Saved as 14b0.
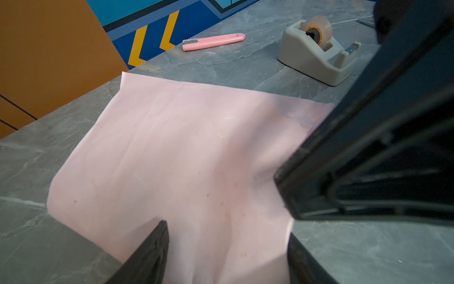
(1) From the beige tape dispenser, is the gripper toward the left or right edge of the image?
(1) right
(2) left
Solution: (2)
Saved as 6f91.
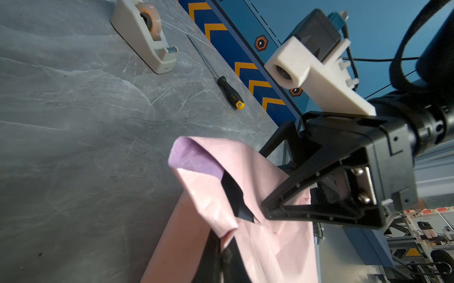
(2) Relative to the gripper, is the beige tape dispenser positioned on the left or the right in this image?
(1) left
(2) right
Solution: (1)
